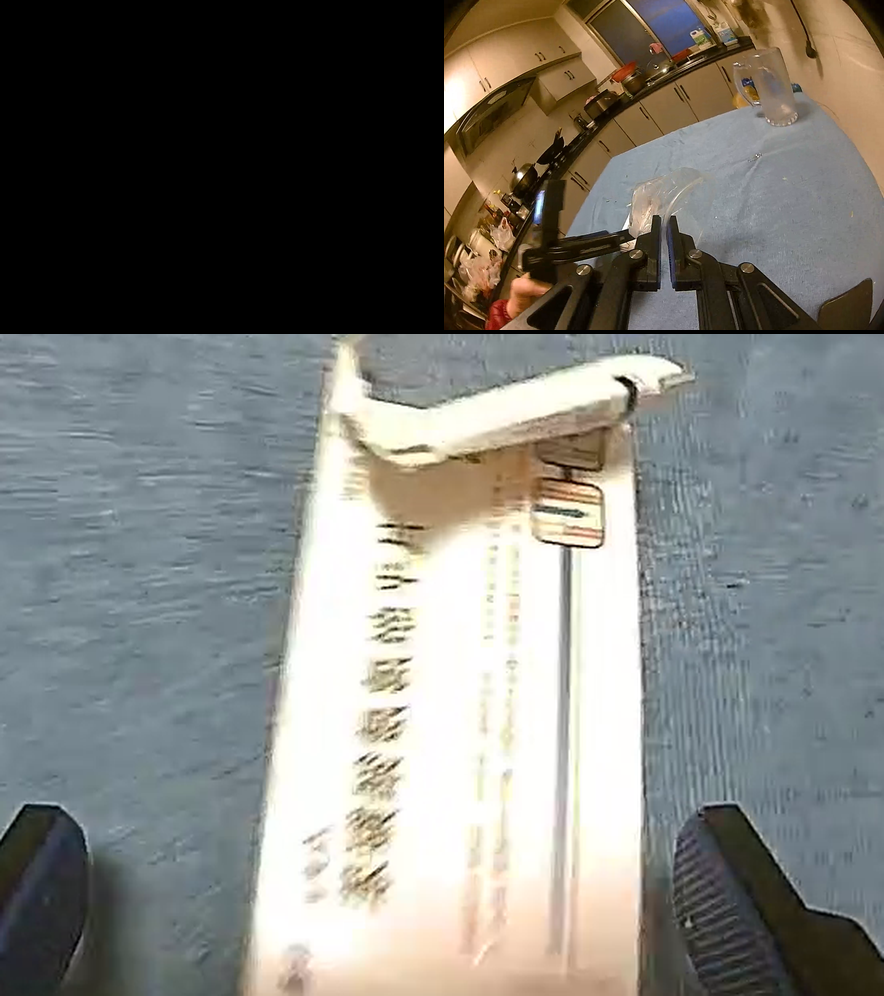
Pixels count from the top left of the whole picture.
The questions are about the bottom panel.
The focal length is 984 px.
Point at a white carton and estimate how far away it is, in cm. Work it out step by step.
Location: (453, 747)
Opposite edges: (275, 705), (641, 733)
Size in the image = sqrt((641 - 275)**2 + (733 - 705)**2) = 367 px
Actual size ~ 5.0 cm
Depth = focal length * actual size / size in the image = 984 * 5.0 / 367 = 13.4 cm
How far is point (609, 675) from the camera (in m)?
0.135
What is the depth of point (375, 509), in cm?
14.3
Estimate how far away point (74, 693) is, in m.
0.139
